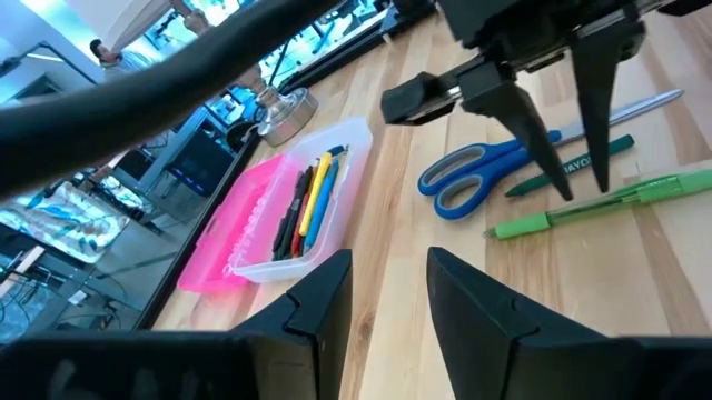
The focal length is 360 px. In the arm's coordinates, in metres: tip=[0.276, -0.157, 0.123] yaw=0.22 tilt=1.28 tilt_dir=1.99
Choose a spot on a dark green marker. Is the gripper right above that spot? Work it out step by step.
Dark green marker: pixel (579, 166)
Spot straight below the gripper: below the picture
Offset right in the picture ≈ 0.091 m
Offset up in the picture ≈ 0.140 m
Picture right, in the arm's axes = (cos(yaw), sin(yaw)) = (cos(0.22), sin(0.22)) = (0.976, 0.218)
Picture up, in the arm's axes = (-sin(yaw), cos(yaw)) = (-0.218, 0.976)
Move = offset right × picture right + offset up × picture up = 0.091 × (0.976, 0.218) + 0.140 × (-0.218, 0.976) = (0.058, 0.156) m
Target = tip + move = (0.276, -0.157) + (0.058, 0.156) = (0.334, -0.001) m
Distance to move = √(0.058² + 0.156²) = 0.166 m
Lined up (within 0.02 m)? 0.166 ≥ 0.02, so no
